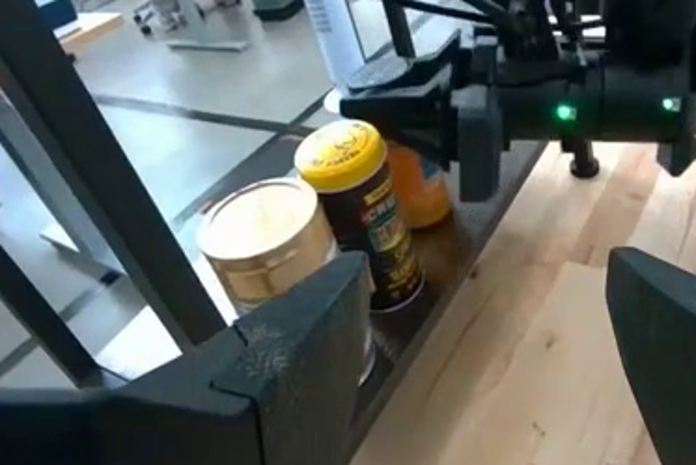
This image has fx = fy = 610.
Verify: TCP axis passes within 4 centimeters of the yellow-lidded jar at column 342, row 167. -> no
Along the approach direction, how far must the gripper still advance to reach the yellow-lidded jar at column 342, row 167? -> Close to 0.200 meters.
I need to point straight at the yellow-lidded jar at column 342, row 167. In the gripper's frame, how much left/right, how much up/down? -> Go 0.055 meters left and 0.048 meters down.
